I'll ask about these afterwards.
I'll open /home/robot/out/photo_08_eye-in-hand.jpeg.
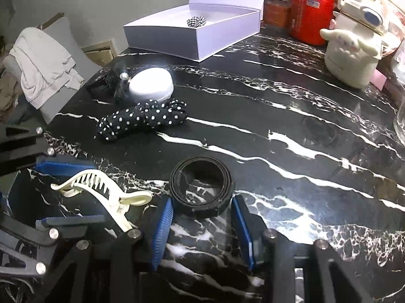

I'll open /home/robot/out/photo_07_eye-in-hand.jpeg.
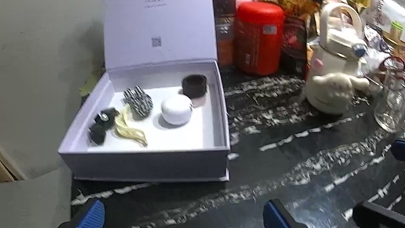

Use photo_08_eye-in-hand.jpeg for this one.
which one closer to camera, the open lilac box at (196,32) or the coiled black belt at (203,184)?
the coiled black belt

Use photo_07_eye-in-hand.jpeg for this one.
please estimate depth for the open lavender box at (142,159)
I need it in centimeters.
approx. 24.8 centimetres

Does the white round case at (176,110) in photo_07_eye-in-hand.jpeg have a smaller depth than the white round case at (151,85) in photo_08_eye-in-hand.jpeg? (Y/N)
N

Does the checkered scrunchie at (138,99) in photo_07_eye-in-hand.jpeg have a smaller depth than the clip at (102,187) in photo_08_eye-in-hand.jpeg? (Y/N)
N

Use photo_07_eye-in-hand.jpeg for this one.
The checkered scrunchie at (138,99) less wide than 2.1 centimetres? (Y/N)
N

